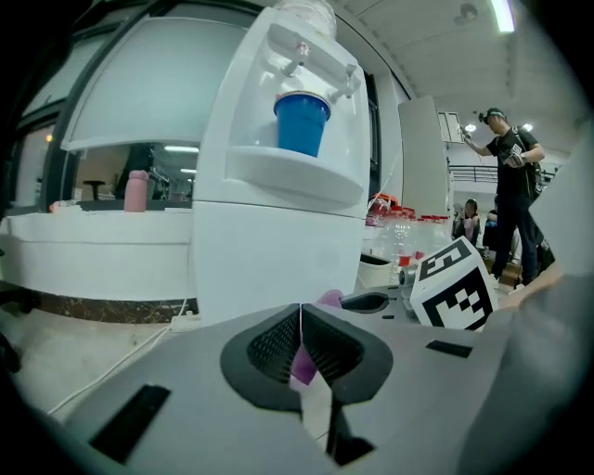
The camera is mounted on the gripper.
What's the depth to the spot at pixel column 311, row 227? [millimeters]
Maybe 195mm.

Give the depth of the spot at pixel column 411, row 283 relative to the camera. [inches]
Depth: 5.2in.

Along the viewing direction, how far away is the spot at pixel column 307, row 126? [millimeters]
135mm from the camera.

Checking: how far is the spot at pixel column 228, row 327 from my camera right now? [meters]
About 0.070m from the camera.

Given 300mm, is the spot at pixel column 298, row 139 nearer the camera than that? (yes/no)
Yes

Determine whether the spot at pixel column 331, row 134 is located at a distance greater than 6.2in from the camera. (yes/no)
Yes

